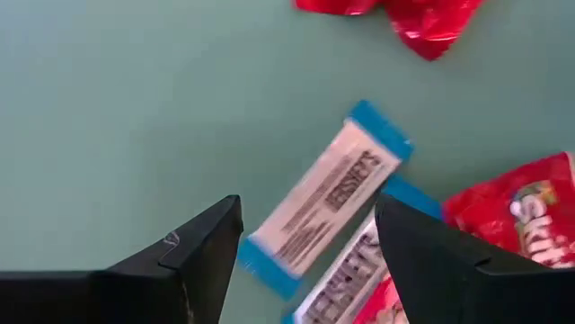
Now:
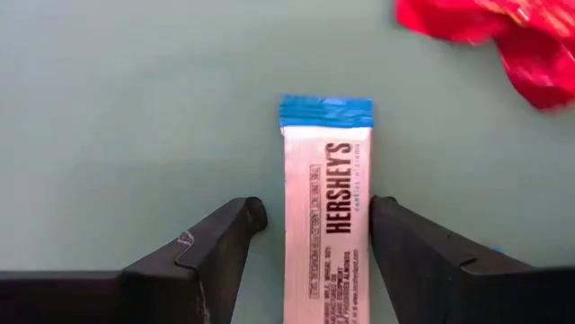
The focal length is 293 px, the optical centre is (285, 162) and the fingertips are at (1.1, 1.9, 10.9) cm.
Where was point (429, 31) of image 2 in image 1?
[326, 10]
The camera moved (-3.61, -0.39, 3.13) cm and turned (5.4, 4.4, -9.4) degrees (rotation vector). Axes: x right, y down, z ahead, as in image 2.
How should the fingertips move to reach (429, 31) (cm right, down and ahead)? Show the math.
In image 1: (326, 10)
Lens distortion: small
With the camera's turn undone = (326, 10) rotated by (-5.4, -4.4, 9.4) degrees = (323, 51)
Parallax in x = 323 - 429 = -106 px
Pixels from centre = 323 - 285 = 38 px
Depth = (focal length · move right - pixels from centre · move ahead) / parallax = (293 · (-3.61) - 38 · 3.13) / (-106) = (-1057.73 - 118.94) / (-106) = -1176.67 / (-106) = 11.1 cm
Right of the camera = (x - centre x) · depth / focal length = (429 - 285) · 11.1 / 293 = 5.5 cm
Down from the camera = (y - centre y) · depth / focal length = (31 - 162) · 11.1 / 293 = -5.0 cm
Offset = (right, down, depth) - fingertips = (5.5, -5.0, 11.1) - (1.1, 1.9, 10.9) = (4.4, -6.9, 0.2) cm
If I closed now, would that point be between the fingertips? no
